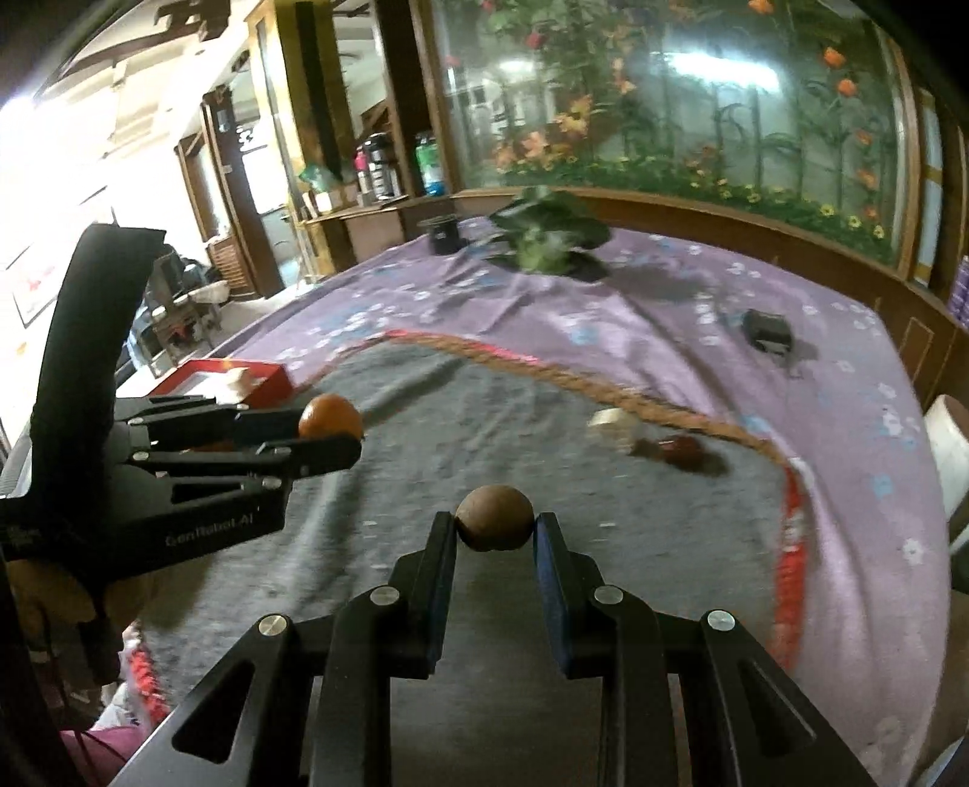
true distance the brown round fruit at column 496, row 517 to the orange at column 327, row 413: 10.6 cm.
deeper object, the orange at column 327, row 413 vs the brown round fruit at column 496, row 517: The orange.
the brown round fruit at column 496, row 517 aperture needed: 2.5 cm.
